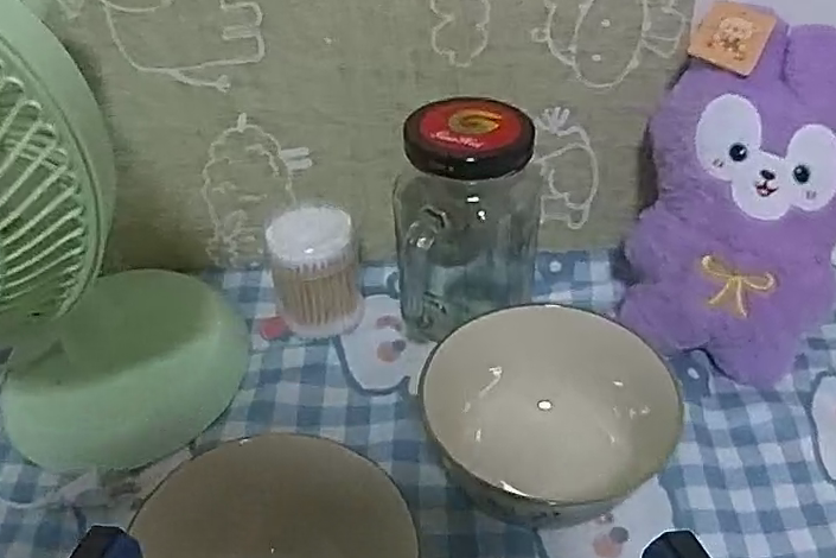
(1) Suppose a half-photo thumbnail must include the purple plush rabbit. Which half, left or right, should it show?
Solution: right
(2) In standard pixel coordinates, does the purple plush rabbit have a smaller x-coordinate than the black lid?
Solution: no
